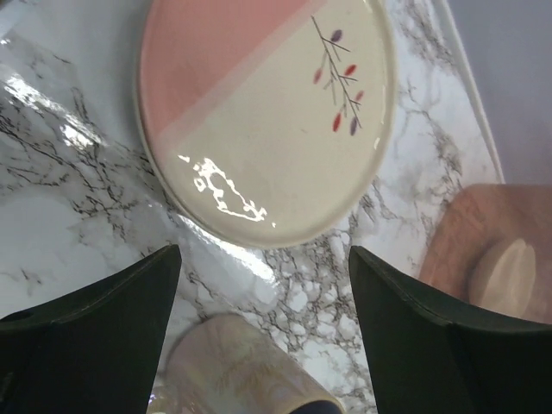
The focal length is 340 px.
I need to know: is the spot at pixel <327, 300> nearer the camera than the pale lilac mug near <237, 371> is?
No.
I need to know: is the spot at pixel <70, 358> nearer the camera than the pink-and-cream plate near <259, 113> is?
Yes.
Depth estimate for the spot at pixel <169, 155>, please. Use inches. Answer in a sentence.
The depth of the spot at pixel <169, 155> is 7.7 in.
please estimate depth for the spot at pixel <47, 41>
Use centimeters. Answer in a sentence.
The spot at pixel <47, 41> sits 18.6 cm from the camera.
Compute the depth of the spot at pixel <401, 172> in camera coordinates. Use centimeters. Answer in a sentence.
In camera coordinates, the spot at pixel <401, 172> has a depth of 39.1 cm.
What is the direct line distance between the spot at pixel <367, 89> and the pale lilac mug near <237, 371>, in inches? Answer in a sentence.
The segment joining the spot at pixel <367, 89> and the pale lilac mug near <237, 371> has a length of 9.1 in.
